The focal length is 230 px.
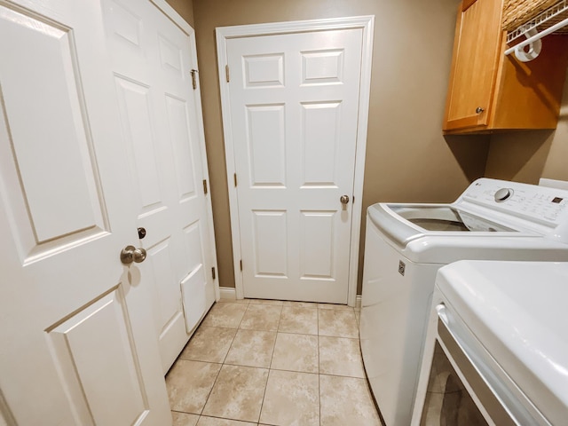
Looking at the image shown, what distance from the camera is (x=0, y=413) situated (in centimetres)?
50

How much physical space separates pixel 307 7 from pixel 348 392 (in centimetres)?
239

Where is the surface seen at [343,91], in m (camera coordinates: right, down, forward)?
(0.42, -0.85, 1.62)

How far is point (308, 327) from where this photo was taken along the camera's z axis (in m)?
1.76

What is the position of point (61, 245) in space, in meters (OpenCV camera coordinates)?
(-0.60, 0.09, 0.62)

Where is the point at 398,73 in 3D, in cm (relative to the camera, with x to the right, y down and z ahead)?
(78, -95, 157)

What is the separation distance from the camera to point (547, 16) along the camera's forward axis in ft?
2.99

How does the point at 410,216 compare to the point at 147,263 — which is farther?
the point at 410,216

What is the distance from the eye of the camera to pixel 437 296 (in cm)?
67

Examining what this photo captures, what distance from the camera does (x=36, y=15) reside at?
1.80 ft

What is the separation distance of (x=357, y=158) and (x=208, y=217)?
127cm

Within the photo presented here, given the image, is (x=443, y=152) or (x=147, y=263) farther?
(x=443, y=152)

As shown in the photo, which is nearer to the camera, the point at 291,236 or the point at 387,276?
the point at 387,276

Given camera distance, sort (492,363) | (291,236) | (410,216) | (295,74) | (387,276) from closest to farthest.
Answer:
(492,363)
(387,276)
(410,216)
(295,74)
(291,236)

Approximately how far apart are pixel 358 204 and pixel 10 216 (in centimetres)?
174

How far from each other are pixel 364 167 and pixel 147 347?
166 cm

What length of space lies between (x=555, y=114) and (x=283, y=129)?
57.2 inches

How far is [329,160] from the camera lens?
173 centimetres

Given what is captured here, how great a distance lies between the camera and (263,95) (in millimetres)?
1680

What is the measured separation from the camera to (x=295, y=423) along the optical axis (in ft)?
3.72

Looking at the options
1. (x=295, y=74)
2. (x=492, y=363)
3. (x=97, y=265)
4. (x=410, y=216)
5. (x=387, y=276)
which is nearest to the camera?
(x=492, y=363)

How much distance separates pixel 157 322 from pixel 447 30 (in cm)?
251

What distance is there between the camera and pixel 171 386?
1338 millimetres
